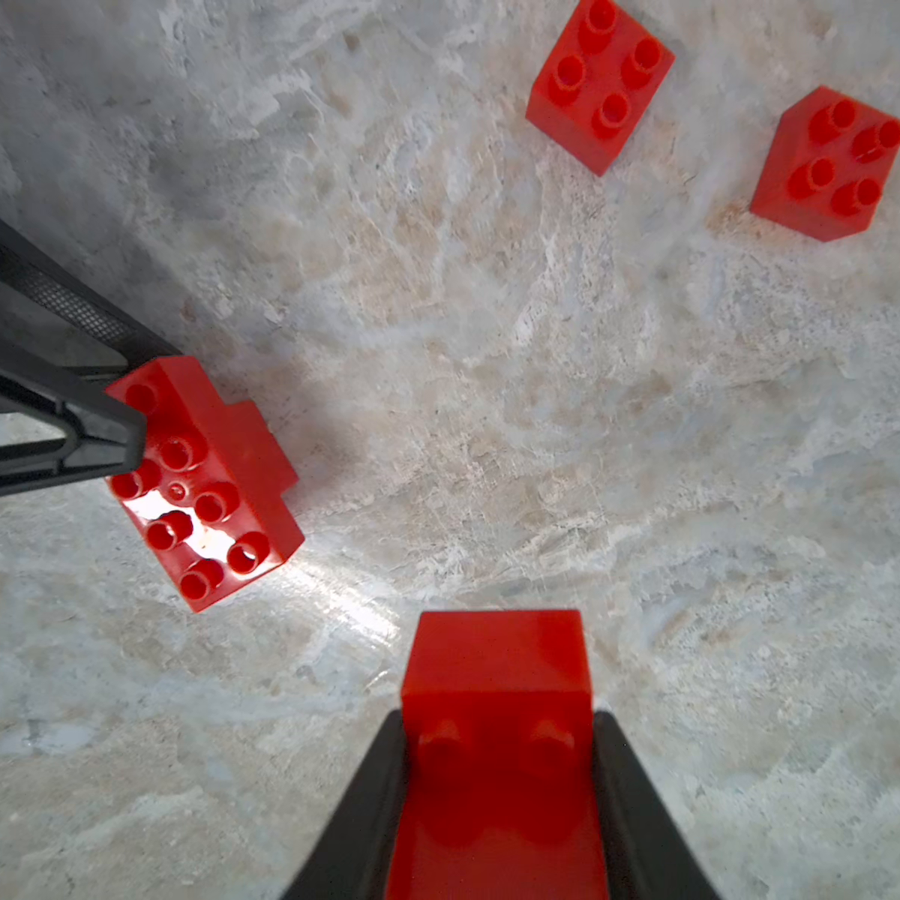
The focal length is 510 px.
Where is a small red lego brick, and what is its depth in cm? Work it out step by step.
Pixel: (836, 142)
Edges: (772, 143), (883, 187)
Span in pixels = √((883 - 772)² + (187 - 143)²) = 119 px
Real span ≈ 3.6 cm
Depth = focal length · real span / span in pixels = 510 · 3.6 / 119 = 15.4 cm
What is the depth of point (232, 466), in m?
0.145
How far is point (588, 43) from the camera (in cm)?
14.8
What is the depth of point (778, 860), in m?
0.233
